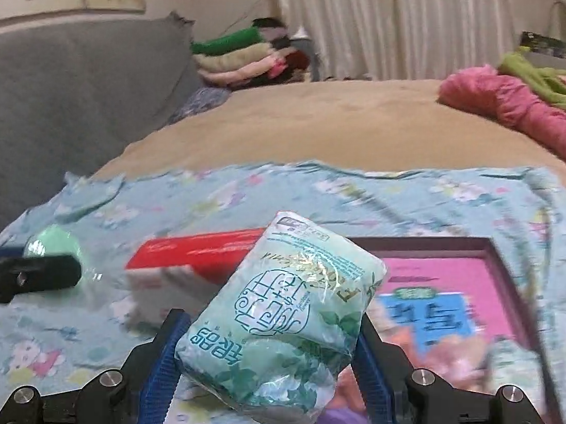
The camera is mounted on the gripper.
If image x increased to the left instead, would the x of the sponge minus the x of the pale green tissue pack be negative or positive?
positive
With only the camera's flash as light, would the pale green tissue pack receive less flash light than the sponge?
no
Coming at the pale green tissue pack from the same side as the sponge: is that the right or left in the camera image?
left
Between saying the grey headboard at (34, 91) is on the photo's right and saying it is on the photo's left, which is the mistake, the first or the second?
the first
